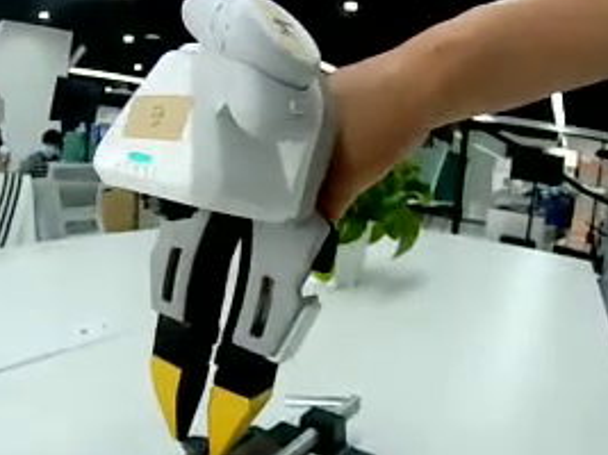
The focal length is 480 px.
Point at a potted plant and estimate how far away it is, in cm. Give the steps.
Pixel: (383, 212)
Opposite edges: (333, 274), (425, 182)
Span in pixels = √((425 − 333)² + (274 − 182)²) = 130 px
Actual span ≈ 23.5 cm
Distance from the camera = focal length × actual span ÷ span in pixels = 480 × 23.5 ÷ 130 = 86.8 cm
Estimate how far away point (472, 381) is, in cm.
52.5
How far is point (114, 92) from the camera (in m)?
5.463
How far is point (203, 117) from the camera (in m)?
0.135
